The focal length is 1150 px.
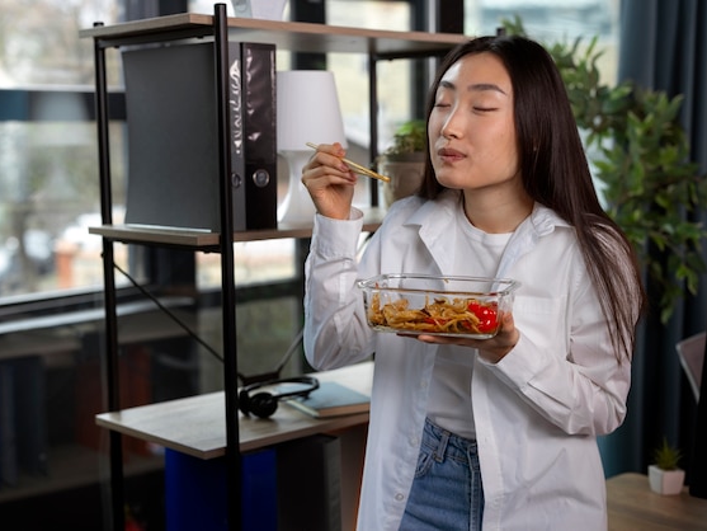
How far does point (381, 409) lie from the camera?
1721 millimetres

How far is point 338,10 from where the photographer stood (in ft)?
10.1

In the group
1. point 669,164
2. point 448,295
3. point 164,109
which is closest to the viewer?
point 448,295

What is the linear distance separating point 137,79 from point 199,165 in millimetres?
259

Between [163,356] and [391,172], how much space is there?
0.88 meters

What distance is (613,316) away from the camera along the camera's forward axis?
1605 mm

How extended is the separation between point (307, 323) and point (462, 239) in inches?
10.4

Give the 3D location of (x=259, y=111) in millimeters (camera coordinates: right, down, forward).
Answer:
(-163, -267, 1988)

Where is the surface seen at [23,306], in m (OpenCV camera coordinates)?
(-0.75, 0.09, 2.60)

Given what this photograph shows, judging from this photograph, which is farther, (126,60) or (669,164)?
(669,164)

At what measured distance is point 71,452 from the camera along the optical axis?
2.71m

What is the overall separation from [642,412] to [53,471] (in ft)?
6.05

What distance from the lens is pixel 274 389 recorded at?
233 centimetres

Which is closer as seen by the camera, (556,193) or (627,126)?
(556,193)

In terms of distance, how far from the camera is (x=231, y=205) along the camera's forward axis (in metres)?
1.92

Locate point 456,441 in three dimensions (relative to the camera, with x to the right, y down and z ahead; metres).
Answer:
(0.15, 0.25, 1.64)

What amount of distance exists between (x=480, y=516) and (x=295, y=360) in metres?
1.52

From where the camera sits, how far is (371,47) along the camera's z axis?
7.57ft

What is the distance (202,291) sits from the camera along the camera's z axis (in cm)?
291

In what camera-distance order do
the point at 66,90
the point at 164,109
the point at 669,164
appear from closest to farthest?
the point at 164,109
the point at 66,90
the point at 669,164

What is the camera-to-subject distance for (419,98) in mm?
3303

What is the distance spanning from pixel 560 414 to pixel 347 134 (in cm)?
165

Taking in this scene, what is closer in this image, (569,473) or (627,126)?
(569,473)
